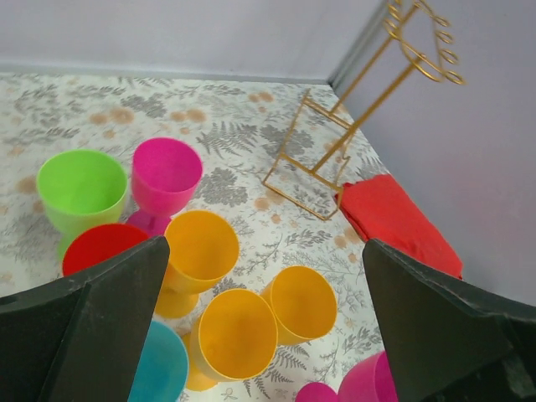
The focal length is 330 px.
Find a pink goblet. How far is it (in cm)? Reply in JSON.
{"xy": [166, 165], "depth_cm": 43.3}
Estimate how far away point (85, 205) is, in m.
0.41
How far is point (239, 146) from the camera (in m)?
0.68
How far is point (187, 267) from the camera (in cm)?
42.4
